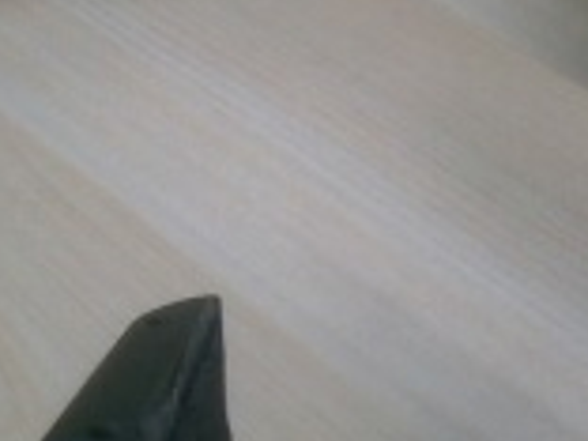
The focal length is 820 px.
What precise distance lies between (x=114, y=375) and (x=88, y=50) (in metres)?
0.140

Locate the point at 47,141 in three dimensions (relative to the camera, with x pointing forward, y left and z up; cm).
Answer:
(19.5, 5.6, 1.8)

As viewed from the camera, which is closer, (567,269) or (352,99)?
(567,269)

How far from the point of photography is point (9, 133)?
0.649 ft

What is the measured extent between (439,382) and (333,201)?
45mm

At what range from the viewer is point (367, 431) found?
15.3 cm

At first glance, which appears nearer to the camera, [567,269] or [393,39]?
[567,269]

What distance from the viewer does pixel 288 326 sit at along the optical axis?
0.165 meters

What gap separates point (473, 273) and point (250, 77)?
0.070 metres

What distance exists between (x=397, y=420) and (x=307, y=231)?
0.044 metres

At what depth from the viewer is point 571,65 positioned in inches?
7.11

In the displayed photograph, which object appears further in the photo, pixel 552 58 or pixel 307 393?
pixel 552 58

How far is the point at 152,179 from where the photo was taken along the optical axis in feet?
0.610

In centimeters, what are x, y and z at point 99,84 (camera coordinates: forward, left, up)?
(20.0, 4.5, 3.1)

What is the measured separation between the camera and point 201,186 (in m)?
0.183

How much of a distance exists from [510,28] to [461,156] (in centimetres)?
3.5

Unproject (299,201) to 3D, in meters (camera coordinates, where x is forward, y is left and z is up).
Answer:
(0.177, -0.002, 0.004)

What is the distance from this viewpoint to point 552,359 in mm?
152

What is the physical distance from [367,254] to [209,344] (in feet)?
0.272

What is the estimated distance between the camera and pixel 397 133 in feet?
0.590

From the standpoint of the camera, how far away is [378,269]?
6.56 inches
